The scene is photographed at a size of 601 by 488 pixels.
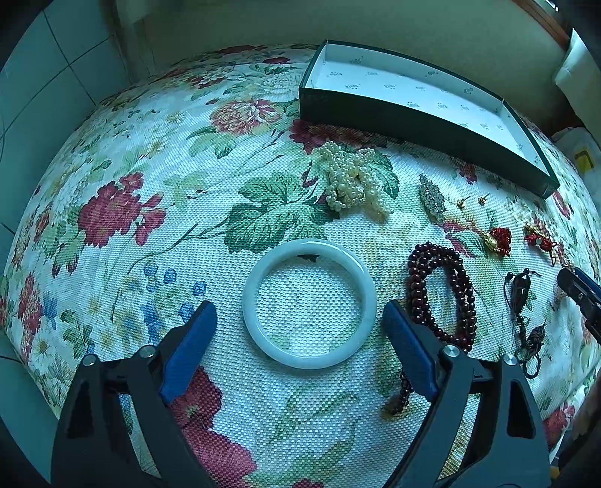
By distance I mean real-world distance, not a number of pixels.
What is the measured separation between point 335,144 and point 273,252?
0.320 feet

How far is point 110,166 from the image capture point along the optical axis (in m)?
0.18

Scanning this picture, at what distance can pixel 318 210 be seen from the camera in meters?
0.15

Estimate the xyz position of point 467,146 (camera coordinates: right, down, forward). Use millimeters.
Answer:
(160, -92, 165)

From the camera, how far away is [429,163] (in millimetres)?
176

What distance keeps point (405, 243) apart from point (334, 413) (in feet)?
0.36

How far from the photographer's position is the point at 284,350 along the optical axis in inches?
4.28

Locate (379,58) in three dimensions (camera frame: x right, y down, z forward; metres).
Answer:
(0.123, -0.288, 0.261)

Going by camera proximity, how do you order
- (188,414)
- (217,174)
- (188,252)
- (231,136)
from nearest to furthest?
(188,414), (188,252), (217,174), (231,136)

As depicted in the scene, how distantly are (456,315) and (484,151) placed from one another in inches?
6.48

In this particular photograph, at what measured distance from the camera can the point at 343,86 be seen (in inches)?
9.10

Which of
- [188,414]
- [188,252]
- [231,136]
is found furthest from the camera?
[231,136]

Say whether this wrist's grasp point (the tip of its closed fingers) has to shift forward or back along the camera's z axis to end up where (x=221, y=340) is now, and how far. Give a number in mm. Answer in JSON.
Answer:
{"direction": "back", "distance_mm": 18}

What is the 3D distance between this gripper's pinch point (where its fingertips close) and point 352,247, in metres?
0.04

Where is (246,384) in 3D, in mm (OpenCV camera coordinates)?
(-28, 74, 102)

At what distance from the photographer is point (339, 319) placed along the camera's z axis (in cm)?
11.9

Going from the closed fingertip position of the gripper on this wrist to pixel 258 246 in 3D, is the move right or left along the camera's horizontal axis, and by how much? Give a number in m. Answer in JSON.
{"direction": "left", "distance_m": 0.025}

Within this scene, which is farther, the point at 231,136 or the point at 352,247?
the point at 231,136

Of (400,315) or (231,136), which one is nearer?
(400,315)

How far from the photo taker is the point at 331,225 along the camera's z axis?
0.476 ft

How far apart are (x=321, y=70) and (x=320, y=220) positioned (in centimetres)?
24.9

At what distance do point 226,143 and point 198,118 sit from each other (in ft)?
0.22

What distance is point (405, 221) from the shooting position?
0.482 feet

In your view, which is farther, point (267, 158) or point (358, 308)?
point (267, 158)

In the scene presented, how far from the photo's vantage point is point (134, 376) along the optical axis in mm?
52

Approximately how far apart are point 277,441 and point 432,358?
0.291 feet

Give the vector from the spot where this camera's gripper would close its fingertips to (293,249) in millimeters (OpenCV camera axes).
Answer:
(-4, -31, 1)
